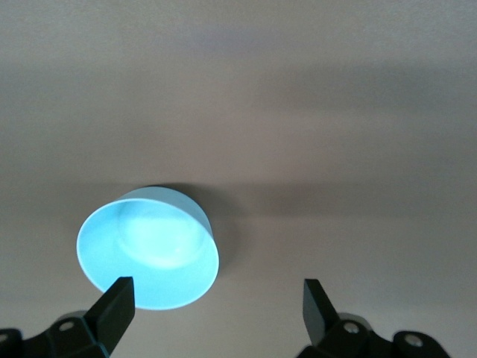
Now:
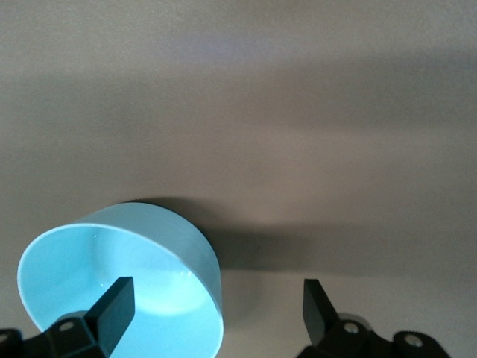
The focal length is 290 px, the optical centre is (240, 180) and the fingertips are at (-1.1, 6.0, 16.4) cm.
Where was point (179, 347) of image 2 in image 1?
[183, 286]
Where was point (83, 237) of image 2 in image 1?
[115, 208]
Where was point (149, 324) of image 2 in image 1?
[158, 275]
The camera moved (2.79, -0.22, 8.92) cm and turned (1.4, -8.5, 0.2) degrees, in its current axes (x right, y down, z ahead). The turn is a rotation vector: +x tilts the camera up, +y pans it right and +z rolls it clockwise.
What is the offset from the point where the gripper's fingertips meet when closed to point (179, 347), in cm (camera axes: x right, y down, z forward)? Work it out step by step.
In image 1: (183, 286)
Lens distortion: small
With the camera's turn undone = (183, 286) rotated by (-1.4, 8.5, -0.2) degrees = (227, 292)
Disparity in y = 292 - 347 = -55 px
Pixels from centre = 292 - 180 = 112 px
Depth = (focal length * move down - pixels from centre * move ahead) / disparity = (290 * (-0.22) - 112 * 8.92) / (-55) = (-63.8 - 999.04) / (-55) = -1062.84 / (-55) = 19.3 cm
Right of the camera ≈ -4.1 cm
Down from the camera ≈ 11.3 cm
Offset = (right, down, depth) - fingertips = (-4.1, 11.3, 19.3) - (-1.1, 6.0, 16.4) = (-3.0, 5.3, 2.9) cm
Between the fingers? no
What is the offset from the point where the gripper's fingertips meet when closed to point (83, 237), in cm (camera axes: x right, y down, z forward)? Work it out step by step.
In image 1: (115, 208)
Lens distortion: small
With the camera's turn undone = (115, 208) rotated by (-1.4, 8.5, -0.2) degrees = (163, 214)
Disparity in x = 163 - 83 = 80 px
Pixels from centre = 163 - 240 = -77 px
Depth = (focal length * move right - pixels from centre * move ahead) / disparity = (290 * 2.79 - (-77) * 8.92) / 80 = (809.1 - (-686.84)) / 80 = 1495.94 / 80 = 18.7 cm
Right of the camera ≈ -10.2 cm
Down from the camera ≈ 3.8 cm
Offset = (right, down, depth) - fingertips = (-10.2, 3.8, 18.7) - (-1.1, 6.0, 16.4) = (-9.1, -2.2, 2.3) cm
Between the fingers? no
